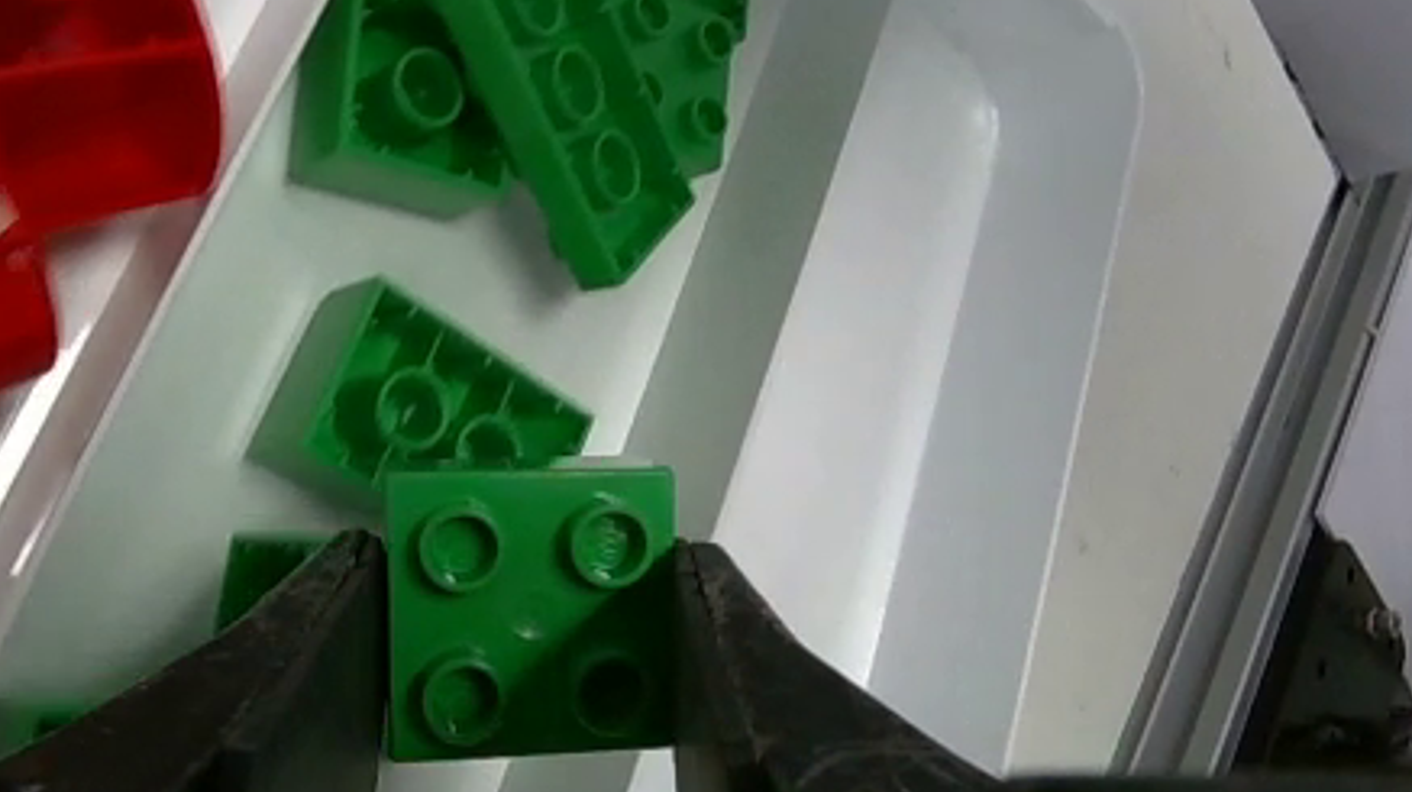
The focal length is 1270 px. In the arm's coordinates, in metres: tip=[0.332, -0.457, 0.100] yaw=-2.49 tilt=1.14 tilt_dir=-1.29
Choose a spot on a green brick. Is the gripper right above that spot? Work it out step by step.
Green brick: pixel (525, 577)
Where the gripper would land: (531, 568)
Error right in the image ≈ -0.007 m
Error up in the image ≈ -0.001 m
Image right, in the arm's axes = (cos(yaw), sin(yaw)) = (cos(-2.49), sin(-2.49)) = (-0.795, -0.606)
Image up, in the arm's axes = (-sin(yaw), cos(yaw)) = (0.606, -0.795)
Move = error right × image right + error up × image up = -0.007 × (-0.795, -0.606) + (-0.001) × (0.606, -0.795) = (0.005, 0.005) m
Target = tip + move = (0.332, -0.457) + (0.005, 0.005) = (0.337, -0.452) m
Distance to move = √(0.005² + 0.005²) = 0.007 m
Lined up (within 0.02 m)? 0.007 < 0.02, so yes
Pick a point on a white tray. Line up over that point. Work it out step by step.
White tray: pixel (848, 350)
Where the gripper would land: (531, 568)
Error right in the image ≈ 0.145 m
Error up in the image ≈ 0.054 m
Image right, in the arm's axes = (cos(yaw), sin(yaw)) = (cos(-2.49), sin(-2.49)) = (-0.795, -0.606)
Image up, in the arm's axes = (-sin(yaw), cos(yaw)) = (0.606, -0.795)
Move = error right × image right + error up × image up = 0.145 × (-0.795, -0.606) + 0.054 × (0.606, -0.795) = (-0.083, -0.131) m
Target = tip + move = (0.332, -0.457) + (-0.083, -0.131) = (0.249, -0.588) m
Distance to move = √((-0.083)² + (-0.131)²) = 0.155 m
Lined up before moving (within 0.02 m)? 0.155 ≥ 0.02, so no
